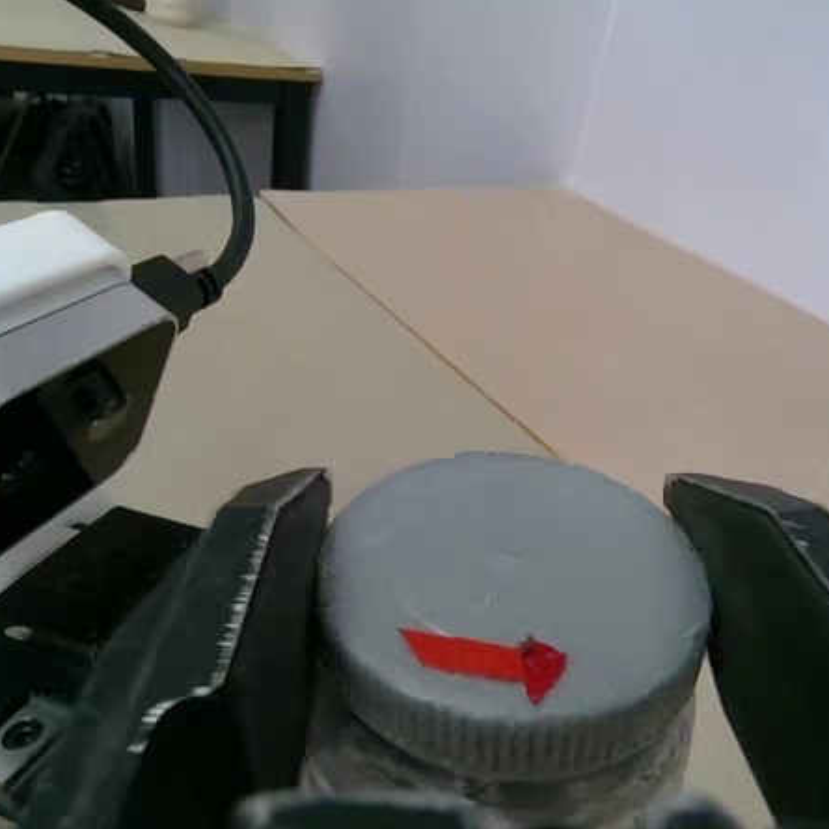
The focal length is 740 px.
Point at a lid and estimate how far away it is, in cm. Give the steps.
Location: (489, 548)
Edge pixels: (323, 616), (708, 616)
Span in pixels = 708 - 323 = 385 px
Actual span: about 4.2 cm
Depth = focal length * actual span / span in pixels = 740 * 4.2 / 385 = 8.1 cm
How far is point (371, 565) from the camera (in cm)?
8.5
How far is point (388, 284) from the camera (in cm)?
55.6
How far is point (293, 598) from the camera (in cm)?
7.7
